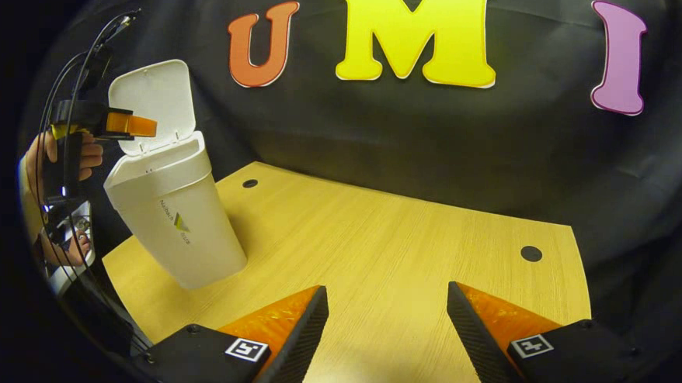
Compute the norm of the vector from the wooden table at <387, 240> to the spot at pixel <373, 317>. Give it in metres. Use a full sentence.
The wooden table at <387, 240> and the spot at pixel <373, 317> sit about 0.221 m from each other.
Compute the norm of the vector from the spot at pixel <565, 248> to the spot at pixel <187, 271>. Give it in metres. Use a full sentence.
The spot at pixel <565, 248> and the spot at pixel <187, 271> sit about 0.860 m from each other.
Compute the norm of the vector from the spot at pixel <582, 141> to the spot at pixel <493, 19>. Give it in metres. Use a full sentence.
The spot at pixel <582, 141> and the spot at pixel <493, 19> sit about 0.347 m from each other.
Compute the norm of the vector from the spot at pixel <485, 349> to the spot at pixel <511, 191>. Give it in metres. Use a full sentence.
The spot at pixel <485, 349> and the spot at pixel <511, 191> sit about 0.562 m from each other.
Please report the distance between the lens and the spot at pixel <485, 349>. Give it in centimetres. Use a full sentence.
From the lens, the spot at pixel <485, 349> is about 7.0 cm away.
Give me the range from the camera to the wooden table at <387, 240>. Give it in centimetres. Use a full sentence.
Looking through the camera, the wooden table at <387, 240> is about 55.5 cm away.
